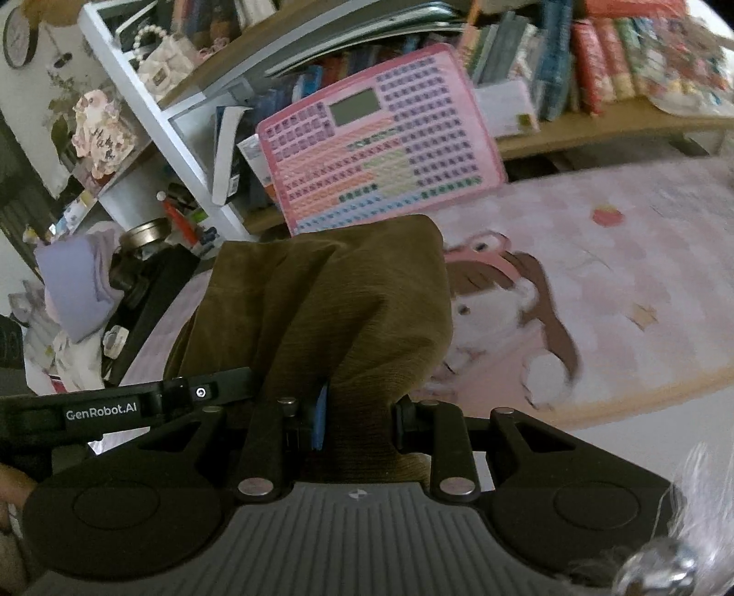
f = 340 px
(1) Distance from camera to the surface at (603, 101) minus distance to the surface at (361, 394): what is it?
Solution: approximately 8.2 in
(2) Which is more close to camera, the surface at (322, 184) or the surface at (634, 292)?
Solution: the surface at (634, 292)
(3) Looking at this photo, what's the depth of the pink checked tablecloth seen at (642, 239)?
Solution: approximately 9.1 in
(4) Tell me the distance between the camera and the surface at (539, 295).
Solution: approximately 10.1 in
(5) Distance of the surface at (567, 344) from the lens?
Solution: approximately 8.4 in
